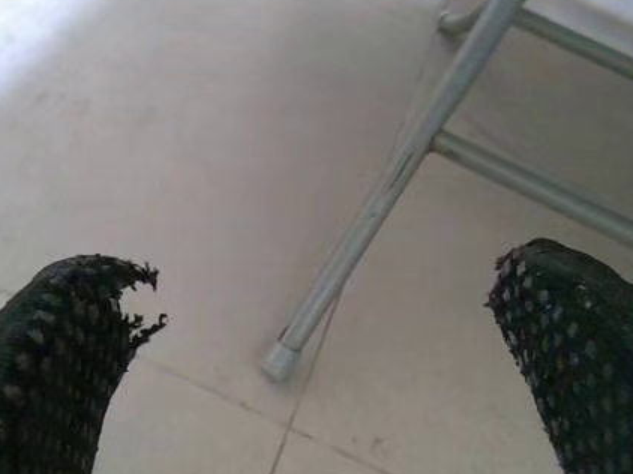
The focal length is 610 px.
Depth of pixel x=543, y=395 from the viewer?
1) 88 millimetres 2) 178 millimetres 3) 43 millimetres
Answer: 1) 88 millimetres
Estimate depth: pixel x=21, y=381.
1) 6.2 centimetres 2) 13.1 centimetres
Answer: 1) 6.2 centimetres
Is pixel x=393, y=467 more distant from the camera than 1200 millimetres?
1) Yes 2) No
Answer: 2) No
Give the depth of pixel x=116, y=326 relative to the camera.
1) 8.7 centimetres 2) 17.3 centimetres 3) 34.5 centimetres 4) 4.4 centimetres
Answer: 1) 8.7 centimetres
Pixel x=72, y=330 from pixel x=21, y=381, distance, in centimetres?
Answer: 1.2 centimetres
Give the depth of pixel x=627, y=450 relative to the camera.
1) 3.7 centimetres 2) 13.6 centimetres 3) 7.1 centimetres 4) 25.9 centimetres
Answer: 3) 7.1 centimetres
